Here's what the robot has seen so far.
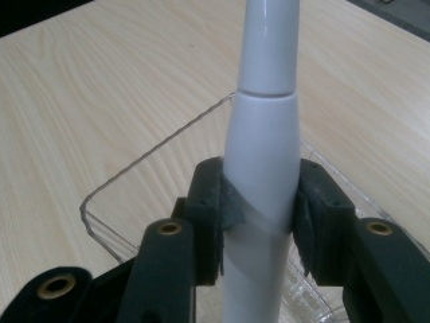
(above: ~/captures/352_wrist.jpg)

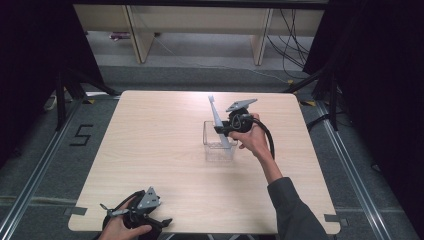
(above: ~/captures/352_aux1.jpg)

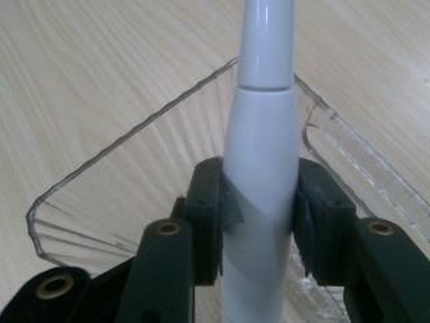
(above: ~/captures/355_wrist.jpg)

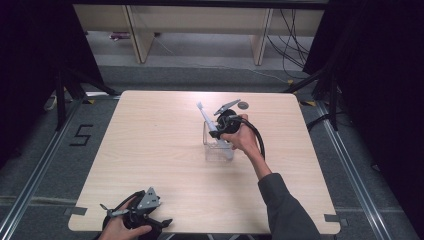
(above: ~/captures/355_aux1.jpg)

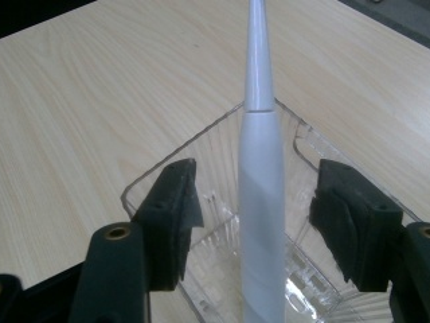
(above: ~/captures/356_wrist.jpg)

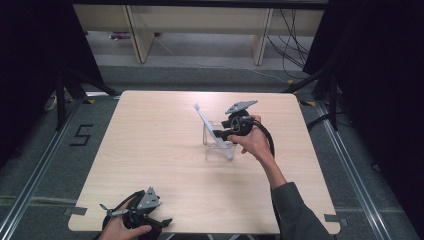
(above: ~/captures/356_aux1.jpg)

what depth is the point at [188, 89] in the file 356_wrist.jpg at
32.2 centimetres

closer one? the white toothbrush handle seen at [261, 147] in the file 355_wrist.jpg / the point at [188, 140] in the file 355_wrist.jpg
the white toothbrush handle seen at [261, 147] in the file 355_wrist.jpg

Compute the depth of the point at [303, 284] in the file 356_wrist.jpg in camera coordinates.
20.5 centimetres

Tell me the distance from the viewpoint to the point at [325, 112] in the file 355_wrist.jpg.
21.7 centimetres

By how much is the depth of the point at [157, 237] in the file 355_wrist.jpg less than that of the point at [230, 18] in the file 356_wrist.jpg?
32.1 centimetres

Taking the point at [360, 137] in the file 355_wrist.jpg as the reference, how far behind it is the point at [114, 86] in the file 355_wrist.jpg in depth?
3.3 centimetres

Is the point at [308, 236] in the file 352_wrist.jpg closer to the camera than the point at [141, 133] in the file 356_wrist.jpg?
yes

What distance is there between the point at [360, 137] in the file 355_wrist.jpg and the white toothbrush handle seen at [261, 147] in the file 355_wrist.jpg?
15.6 centimetres

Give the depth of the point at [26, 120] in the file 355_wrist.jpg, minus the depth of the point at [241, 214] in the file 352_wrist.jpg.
14.4 centimetres

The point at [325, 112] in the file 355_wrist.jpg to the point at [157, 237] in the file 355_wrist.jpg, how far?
18.7 centimetres

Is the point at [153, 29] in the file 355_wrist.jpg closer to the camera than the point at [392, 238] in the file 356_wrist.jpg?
no

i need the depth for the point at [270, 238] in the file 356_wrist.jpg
13.1 centimetres

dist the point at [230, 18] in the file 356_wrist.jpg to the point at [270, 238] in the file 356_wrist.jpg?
34.2 centimetres

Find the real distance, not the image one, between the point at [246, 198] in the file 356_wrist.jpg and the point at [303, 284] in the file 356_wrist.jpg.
11.3 centimetres

